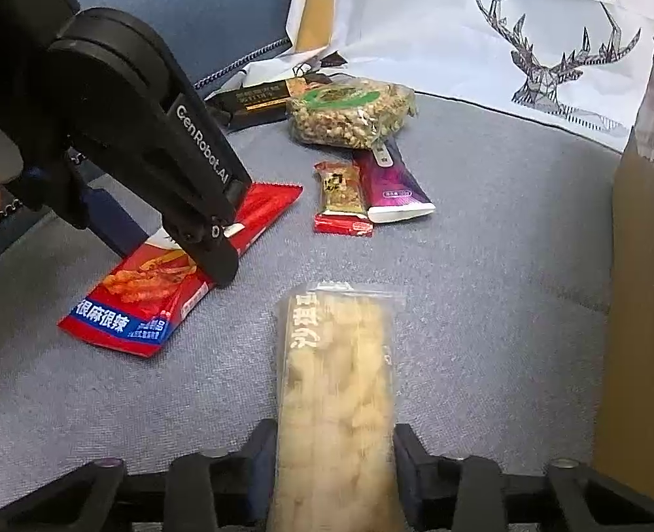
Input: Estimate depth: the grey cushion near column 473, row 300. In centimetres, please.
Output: 23.6 cm
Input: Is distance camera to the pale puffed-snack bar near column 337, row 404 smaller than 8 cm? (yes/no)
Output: no
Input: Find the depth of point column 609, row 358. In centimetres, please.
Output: 19.9 cm
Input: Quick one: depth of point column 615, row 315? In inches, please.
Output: 8.5 in
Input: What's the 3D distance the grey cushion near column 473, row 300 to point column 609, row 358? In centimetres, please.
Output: 7.5 cm
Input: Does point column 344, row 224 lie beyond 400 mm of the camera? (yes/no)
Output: no
